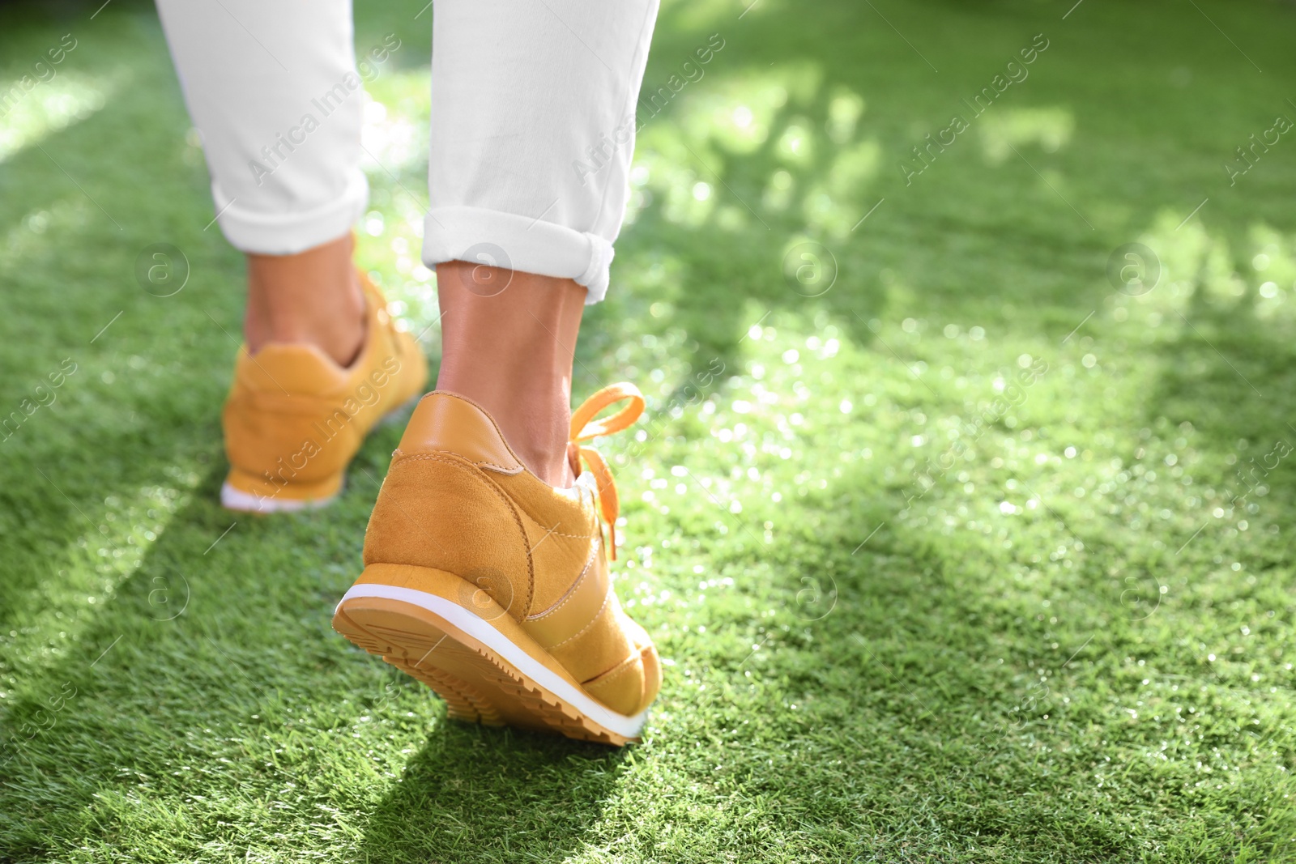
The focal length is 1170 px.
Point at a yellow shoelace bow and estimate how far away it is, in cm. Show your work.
Pixel: (593, 455)
Edge pixels: (607, 386), (612, 559)
Size in pixels = sqrt((612 - 607)^2 + (559 - 386)^2) = 173 px
True size: about 10.0 cm
Distance from the camera = focal length * true size / size in pixels = 1170 * 10.0 / 173 = 67.6 cm
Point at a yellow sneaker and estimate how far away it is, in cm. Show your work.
Pixel: (505, 576)
Edge pixels: (416, 408), (590, 740)
Size in pixels = sqrt((590 - 416)^2 + (740 - 408)^2) = 375 px
True size: about 18.9 cm
Distance from the camera = focal length * true size / size in pixels = 1170 * 18.9 / 375 = 59.0 cm
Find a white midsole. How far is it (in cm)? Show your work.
Pixel: (505, 653)
Edge pixels: (353, 585), (641, 728)
Size in pixels = sqrt((641 - 353)^2 + (728 - 585)^2) = 322 px
True size: about 16.2 cm
Distance from the camera = focal length * true size / size in pixels = 1170 * 16.2 / 322 = 58.9 cm
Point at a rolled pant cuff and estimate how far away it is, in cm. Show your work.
Pixel: (517, 246)
Edge pixels: (424, 226), (611, 266)
Size in pixels = sqrt((611 - 424)^2 + (266 - 226)^2) = 191 px
True size: about 9.0 cm
Distance from the camera = focal length * true size / size in pixels = 1170 * 9.0 / 191 = 55.1 cm
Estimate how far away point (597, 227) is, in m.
0.570
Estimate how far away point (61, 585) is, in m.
0.779
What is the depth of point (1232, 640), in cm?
73.1
